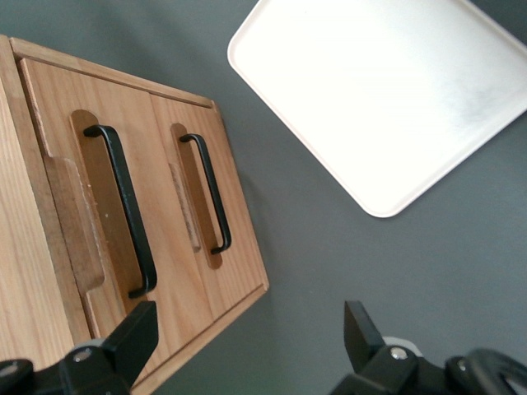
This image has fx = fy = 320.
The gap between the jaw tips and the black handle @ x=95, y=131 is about 241 millimetres.
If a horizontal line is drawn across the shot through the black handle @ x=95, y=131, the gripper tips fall below it.
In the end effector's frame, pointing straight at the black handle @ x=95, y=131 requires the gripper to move up.
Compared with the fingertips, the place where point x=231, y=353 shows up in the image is lower.
